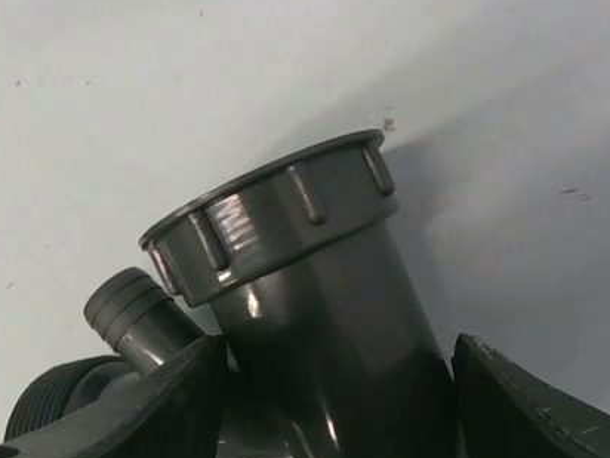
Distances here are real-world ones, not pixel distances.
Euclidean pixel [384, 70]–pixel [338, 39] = 2 centimetres.
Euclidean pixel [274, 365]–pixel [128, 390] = 4 centimetres.
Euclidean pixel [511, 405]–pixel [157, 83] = 16 centimetres.
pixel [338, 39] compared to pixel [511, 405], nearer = Pixel [511, 405].
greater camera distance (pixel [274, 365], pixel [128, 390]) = Pixel [274, 365].
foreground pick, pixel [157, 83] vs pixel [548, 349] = Pixel [548, 349].
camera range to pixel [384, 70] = 18 centimetres.
